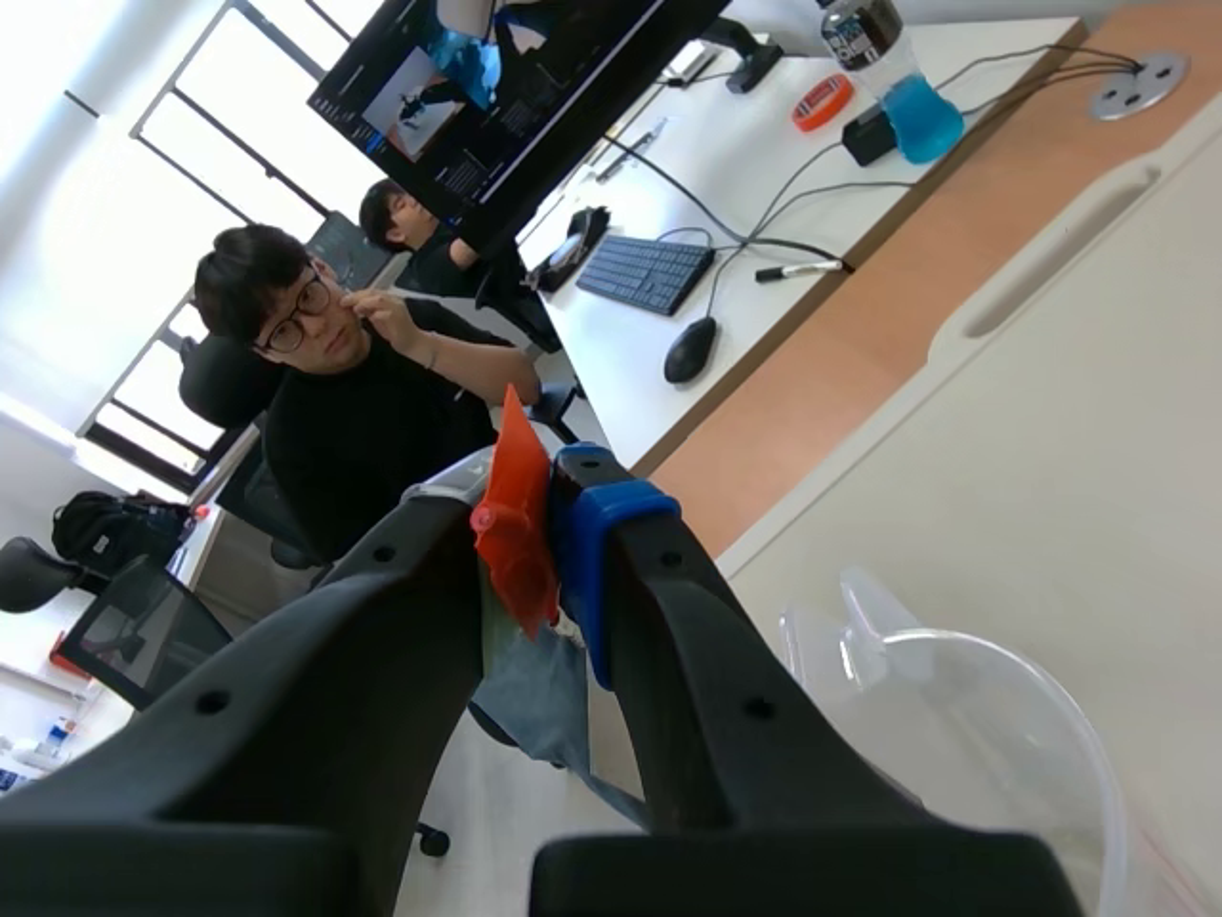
(1) Does the blue solution come before or after the image centre in a left-to-right scan?
Solution: after
(2) Suppose a fan blew on the blue solution from the side that faces away from the centre of the picture. Which way would it get pushed, left or right?
Solution: left
